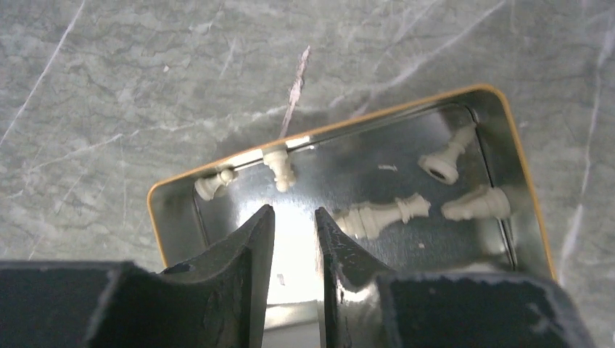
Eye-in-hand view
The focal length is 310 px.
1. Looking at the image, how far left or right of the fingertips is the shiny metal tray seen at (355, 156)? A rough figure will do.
4 cm to the right.
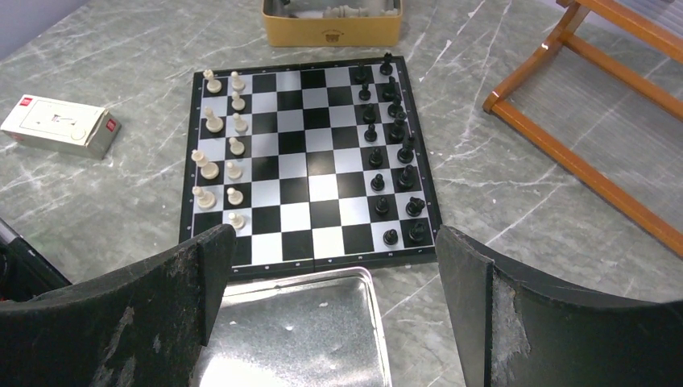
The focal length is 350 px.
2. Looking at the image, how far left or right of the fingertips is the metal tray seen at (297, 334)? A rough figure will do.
4 cm to the left.
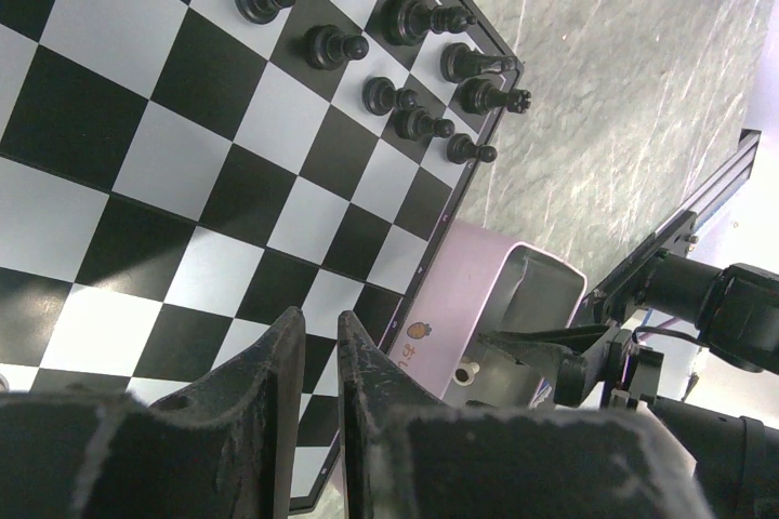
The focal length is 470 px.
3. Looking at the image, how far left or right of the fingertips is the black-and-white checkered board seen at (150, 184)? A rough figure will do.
6 cm to the left.
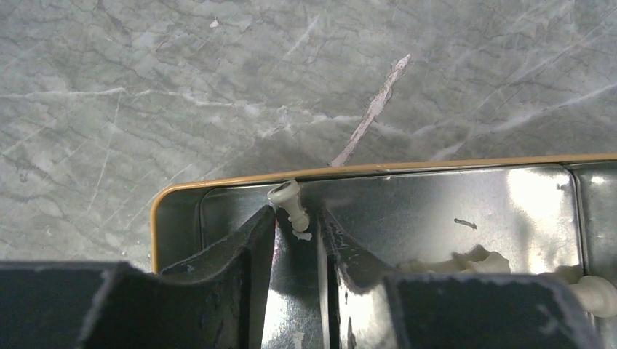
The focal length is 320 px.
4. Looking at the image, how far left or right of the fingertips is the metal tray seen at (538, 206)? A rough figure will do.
12 cm to the right.
